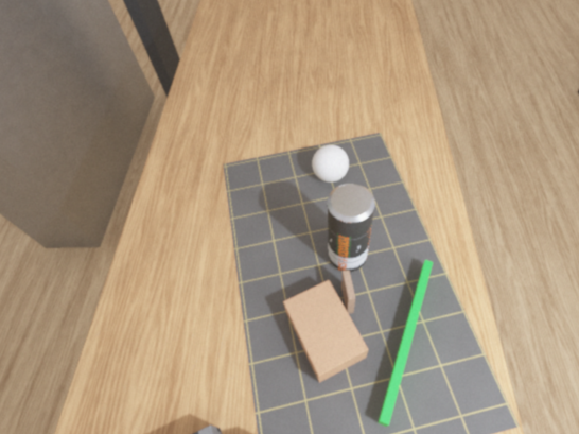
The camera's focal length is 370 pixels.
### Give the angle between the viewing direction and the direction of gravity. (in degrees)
34

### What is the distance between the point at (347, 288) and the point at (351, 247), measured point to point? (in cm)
5

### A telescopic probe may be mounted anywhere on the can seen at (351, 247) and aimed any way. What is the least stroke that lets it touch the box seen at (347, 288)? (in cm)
2

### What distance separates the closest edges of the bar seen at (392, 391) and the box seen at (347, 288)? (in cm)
7

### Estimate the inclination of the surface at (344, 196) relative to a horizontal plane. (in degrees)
0

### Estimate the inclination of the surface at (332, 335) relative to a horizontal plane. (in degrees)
0

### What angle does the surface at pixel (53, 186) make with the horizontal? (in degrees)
90

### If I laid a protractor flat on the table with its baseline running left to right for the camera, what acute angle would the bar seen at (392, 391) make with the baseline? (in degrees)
65

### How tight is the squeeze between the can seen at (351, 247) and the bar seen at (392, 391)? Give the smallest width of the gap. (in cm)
7

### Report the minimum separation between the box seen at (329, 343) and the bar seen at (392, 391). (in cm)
3

